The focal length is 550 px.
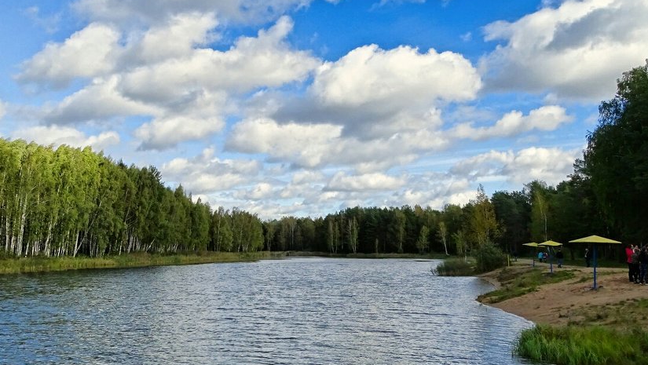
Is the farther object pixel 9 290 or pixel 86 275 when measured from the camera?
pixel 86 275

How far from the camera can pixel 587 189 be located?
260ft

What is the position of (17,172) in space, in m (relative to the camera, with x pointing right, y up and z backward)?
(-41.06, 1.35, -73.11)

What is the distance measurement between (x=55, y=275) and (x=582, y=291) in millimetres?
54565

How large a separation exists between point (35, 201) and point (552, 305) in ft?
225

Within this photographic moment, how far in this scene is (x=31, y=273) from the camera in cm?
6365

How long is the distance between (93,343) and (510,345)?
17432 mm

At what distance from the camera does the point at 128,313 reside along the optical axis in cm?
3258

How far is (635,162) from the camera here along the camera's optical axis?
49.5 metres

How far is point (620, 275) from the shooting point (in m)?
40.5

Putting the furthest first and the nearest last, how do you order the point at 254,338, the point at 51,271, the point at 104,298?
the point at 51,271, the point at 104,298, the point at 254,338

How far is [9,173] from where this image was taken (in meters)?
70.4

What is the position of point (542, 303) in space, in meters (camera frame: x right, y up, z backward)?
(13.46, -7.49, -34.50)

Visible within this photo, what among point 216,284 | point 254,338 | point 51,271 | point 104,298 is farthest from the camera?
point 51,271

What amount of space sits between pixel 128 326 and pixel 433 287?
32.1m

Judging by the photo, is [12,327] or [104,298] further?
[104,298]

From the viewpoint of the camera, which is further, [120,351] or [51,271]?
[51,271]

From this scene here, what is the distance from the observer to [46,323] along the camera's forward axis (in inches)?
1093

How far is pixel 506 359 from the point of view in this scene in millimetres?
20512

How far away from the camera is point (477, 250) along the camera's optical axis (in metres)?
75.1

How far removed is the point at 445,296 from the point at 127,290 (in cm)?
2705

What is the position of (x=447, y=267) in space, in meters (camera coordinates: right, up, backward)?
(16.34, -11.31, -73.96)

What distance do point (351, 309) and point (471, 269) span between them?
142ft
